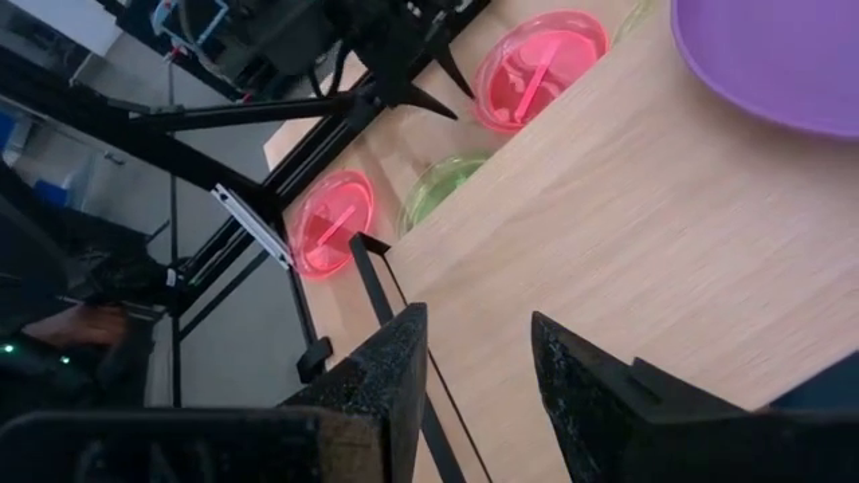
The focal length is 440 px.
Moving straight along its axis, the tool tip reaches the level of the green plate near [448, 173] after 40.1 cm.
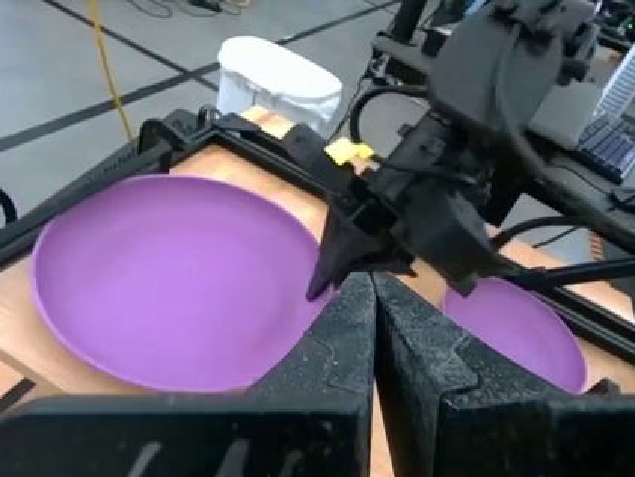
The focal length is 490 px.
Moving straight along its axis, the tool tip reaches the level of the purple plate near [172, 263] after 22.8 cm.
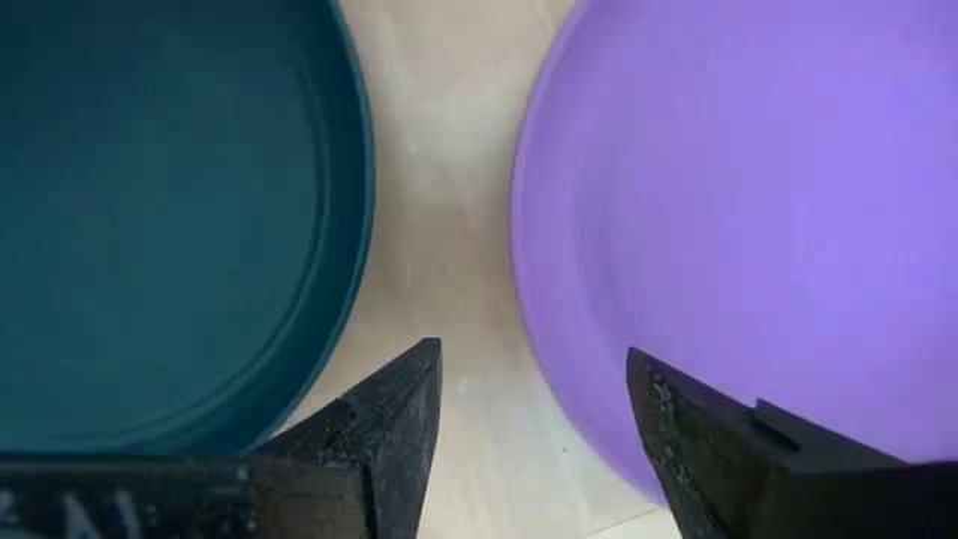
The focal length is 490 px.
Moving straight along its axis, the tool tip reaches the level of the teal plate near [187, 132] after 4.7 cm.
